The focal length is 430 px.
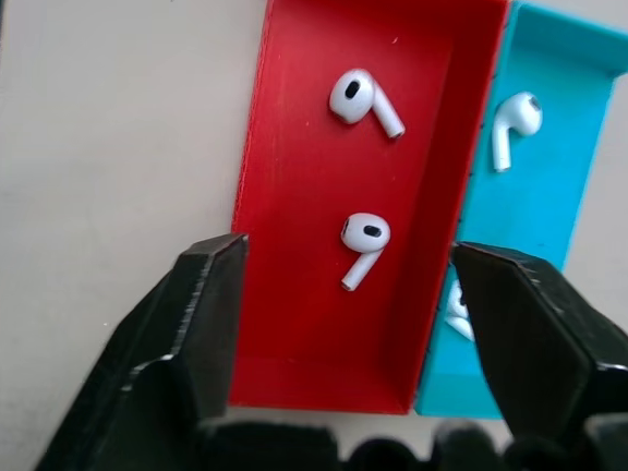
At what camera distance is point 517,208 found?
7.16 inches

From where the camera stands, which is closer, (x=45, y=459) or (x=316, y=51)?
(x=45, y=459)

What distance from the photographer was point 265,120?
0.16m

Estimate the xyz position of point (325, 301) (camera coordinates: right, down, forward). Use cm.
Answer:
(0.5, 2.6, 17.5)

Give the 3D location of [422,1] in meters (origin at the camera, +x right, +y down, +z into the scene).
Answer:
(0.036, -0.077, 0.140)

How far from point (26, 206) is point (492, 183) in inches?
6.97

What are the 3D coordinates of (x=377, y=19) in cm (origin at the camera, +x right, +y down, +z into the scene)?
(2.3, -7.8, 15.4)

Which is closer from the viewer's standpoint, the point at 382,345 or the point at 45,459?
the point at 45,459

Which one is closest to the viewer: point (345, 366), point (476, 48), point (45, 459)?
point (45, 459)

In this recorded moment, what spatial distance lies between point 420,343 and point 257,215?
7.7cm

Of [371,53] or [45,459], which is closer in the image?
[45,459]

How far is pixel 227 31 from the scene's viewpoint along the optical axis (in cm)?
15.0

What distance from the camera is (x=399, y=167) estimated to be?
169 mm

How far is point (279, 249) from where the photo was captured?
0.17 meters

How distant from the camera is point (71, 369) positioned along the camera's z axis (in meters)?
0.17

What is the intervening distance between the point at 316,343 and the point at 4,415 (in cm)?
12.3

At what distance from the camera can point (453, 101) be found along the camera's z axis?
0.16 metres

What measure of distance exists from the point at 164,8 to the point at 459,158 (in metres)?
0.11

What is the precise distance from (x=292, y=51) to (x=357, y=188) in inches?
2.18

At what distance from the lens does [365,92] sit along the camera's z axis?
0.15m

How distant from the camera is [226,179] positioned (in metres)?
0.16

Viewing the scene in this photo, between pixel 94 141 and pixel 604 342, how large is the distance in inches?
6.14

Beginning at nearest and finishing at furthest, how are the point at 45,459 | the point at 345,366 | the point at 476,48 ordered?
the point at 45,459 < the point at 476,48 < the point at 345,366
